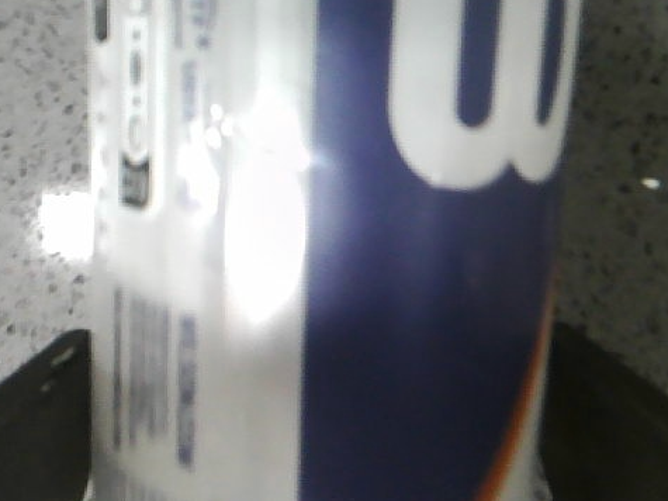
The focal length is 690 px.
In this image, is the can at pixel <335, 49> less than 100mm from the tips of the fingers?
Yes.
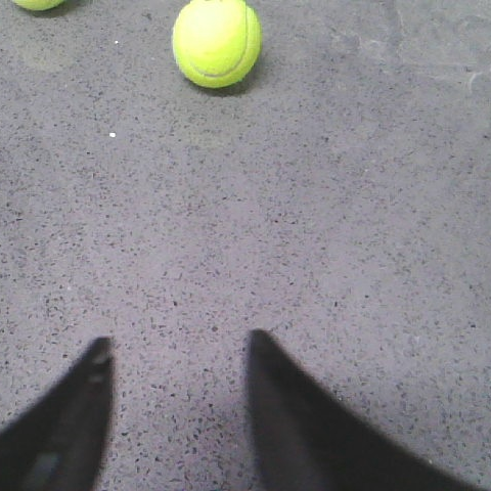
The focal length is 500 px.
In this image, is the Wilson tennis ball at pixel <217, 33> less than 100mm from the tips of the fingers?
No.
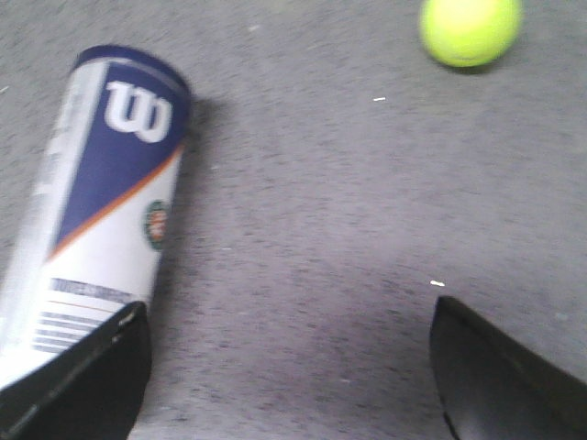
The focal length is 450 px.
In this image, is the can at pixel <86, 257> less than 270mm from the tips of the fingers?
Yes.
